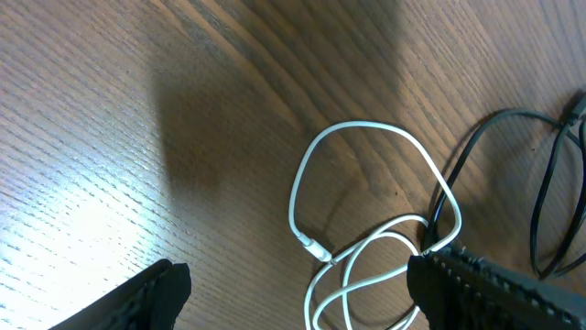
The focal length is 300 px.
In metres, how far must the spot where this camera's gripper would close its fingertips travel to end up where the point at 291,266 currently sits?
0.094

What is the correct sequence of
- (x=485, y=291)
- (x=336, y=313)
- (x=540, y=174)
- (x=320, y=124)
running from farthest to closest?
(x=540, y=174) → (x=336, y=313) → (x=320, y=124) → (x=485, y=291)

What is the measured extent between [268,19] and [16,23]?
0.107 m

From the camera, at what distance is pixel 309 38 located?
0.539 ft

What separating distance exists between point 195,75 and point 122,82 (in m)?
0.033

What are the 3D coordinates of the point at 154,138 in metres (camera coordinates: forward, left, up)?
(0.145, 0.069, 0.013)

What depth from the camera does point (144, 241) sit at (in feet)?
0.496

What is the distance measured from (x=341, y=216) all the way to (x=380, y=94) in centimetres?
8.1

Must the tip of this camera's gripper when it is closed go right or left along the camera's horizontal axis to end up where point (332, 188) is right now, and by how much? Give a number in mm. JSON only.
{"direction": "right", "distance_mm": 24}

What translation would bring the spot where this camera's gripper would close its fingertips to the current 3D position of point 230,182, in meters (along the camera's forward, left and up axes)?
(0.067, 0.035, 0.024)

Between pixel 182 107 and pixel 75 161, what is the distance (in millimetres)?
54

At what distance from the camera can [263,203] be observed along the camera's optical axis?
0.560 ft

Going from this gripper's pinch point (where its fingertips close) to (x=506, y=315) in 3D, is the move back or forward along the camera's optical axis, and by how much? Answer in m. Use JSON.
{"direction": "back", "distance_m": 0.039}

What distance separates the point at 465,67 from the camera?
20.7cm

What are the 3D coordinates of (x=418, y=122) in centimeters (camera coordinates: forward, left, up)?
(20.1, -8.3, 2.9)

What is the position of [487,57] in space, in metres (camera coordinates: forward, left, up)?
(0.213, -0.139, 0.078)

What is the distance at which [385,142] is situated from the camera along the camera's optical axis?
0.194 metres

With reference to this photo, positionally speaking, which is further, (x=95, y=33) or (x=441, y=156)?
(x=441, y=156)

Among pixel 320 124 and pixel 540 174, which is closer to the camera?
pixel 320 124

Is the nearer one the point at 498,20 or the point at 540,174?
the point at 498,20

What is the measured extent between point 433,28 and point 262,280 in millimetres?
193

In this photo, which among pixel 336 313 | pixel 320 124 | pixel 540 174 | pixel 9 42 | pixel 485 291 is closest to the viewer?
pixel 485 291

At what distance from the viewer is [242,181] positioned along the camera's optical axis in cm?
16.4

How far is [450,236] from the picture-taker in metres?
0.228

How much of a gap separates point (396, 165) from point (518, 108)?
0.123 m

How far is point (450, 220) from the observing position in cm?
22.7

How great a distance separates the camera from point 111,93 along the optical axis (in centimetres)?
13.6
